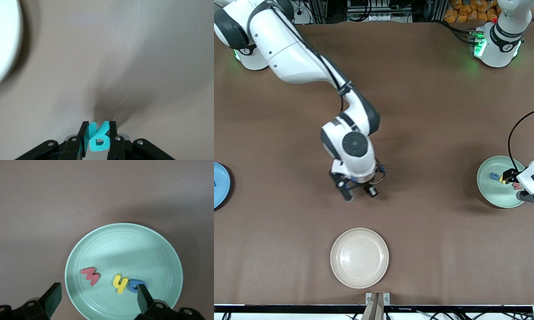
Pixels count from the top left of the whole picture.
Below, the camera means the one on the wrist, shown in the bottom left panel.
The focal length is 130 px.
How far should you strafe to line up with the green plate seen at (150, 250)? 8 centimeters right, approximately.
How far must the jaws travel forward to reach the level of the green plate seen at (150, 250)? Still 7 centimeters.
